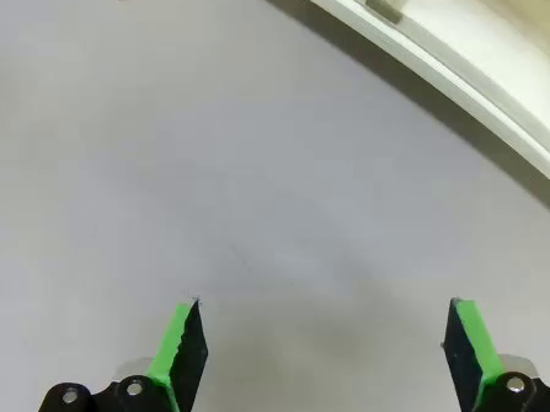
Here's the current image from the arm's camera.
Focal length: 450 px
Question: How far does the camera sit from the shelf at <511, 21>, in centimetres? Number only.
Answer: 20.5

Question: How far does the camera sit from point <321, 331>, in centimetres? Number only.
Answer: 24.9

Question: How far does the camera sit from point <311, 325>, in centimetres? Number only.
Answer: 25.0

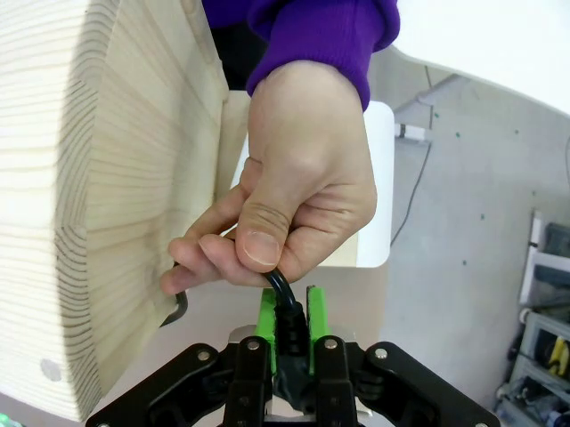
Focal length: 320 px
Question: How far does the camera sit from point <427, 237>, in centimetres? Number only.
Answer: 136.3

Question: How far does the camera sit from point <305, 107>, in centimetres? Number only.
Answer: 14.3

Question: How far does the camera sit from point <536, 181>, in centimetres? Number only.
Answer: 138.2

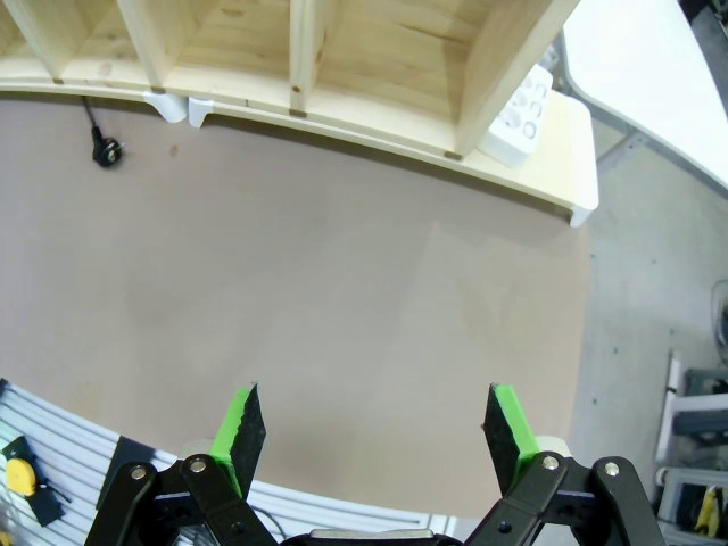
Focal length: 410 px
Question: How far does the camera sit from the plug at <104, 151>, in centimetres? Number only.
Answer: 45.1

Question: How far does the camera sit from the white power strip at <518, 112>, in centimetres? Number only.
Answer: 46.7

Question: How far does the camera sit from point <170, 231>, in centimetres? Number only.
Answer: 45.9

